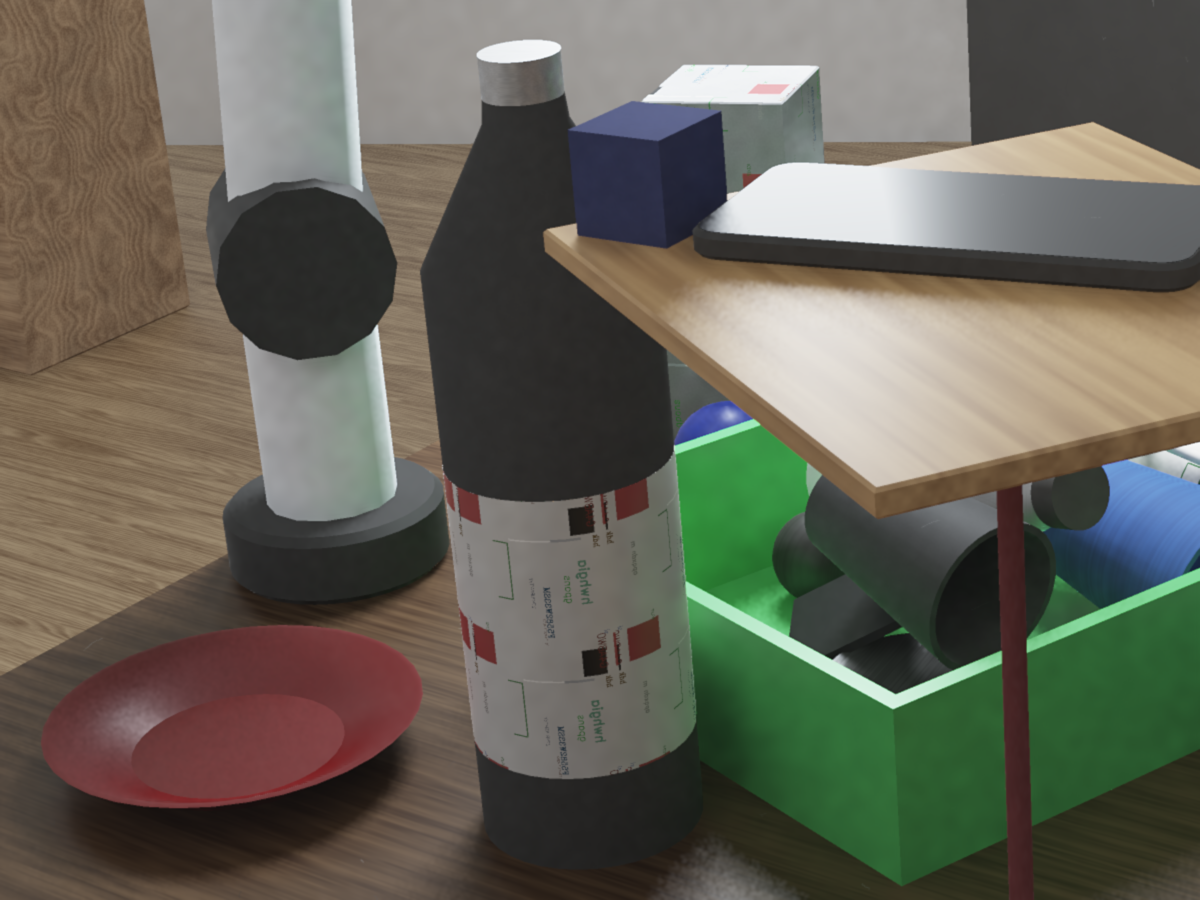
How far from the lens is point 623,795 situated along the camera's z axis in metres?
1.035

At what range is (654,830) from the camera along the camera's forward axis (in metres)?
1.047

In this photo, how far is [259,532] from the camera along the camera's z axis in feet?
4.210

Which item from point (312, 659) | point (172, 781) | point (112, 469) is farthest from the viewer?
point (112, 469)

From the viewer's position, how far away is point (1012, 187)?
30.74 inches

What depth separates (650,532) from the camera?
100.7cm

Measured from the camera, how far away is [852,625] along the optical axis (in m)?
1.120

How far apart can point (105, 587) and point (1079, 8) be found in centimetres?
120.3

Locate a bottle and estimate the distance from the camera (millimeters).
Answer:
[557,505], 986 millimeters

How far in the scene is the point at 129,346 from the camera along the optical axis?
359.8 centimetres

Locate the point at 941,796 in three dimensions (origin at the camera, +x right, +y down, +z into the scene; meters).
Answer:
(0.127, 0.129, 1.014)

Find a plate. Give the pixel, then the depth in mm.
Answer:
(232, 717), 1178 mm

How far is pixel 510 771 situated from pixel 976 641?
195mm

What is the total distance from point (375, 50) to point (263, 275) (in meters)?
3.171

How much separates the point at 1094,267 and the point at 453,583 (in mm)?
621

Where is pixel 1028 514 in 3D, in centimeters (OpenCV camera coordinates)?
(17.3, 2.6, 109.4)

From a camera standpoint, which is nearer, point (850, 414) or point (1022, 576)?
point (850, 414)

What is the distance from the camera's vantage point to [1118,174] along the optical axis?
81.1 centimetres

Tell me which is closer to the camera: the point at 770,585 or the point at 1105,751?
the point at 1105,751
